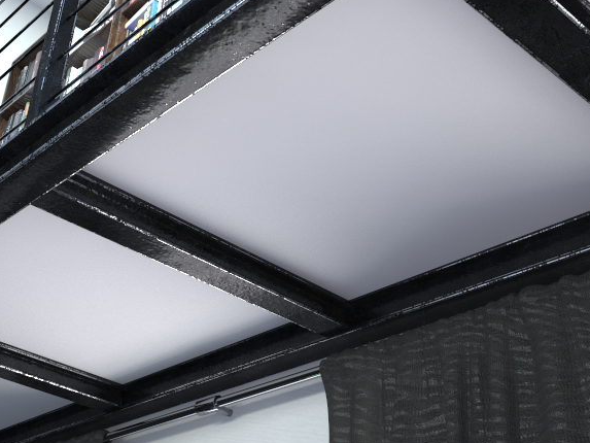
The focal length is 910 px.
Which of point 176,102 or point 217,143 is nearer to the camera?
point 176,102

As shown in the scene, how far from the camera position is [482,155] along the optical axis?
5.23 feet

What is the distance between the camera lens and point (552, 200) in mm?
1713

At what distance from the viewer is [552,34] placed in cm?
123

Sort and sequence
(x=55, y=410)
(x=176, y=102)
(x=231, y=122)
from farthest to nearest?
(x=55, y=410), (x=231, y=122), (x=176, y=102)

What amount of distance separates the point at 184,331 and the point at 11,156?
811 mm

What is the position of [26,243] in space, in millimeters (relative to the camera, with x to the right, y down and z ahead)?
(-580, 48, 1938)

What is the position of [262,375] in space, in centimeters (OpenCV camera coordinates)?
(-8, 39, 234)

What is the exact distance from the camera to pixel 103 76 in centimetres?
144

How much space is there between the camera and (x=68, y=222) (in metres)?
1.85

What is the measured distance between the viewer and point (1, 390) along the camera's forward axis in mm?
2772

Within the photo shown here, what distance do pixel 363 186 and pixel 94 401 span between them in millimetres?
1291

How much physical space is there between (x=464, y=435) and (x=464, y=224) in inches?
15.5

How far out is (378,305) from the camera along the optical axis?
2083mm

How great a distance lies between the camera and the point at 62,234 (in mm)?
1896

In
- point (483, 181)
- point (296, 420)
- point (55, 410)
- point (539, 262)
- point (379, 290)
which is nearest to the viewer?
point (483, 181)

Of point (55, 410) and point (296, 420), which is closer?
point (296, 420)

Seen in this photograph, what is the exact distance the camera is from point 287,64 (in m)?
1.40

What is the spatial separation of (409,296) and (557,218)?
0.39 m

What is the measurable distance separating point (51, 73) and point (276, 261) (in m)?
0.62

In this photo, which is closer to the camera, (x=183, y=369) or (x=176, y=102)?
(x=176, y=102)

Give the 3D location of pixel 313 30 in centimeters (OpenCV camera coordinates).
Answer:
(3, -28, 133)

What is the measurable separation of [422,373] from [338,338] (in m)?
0.29
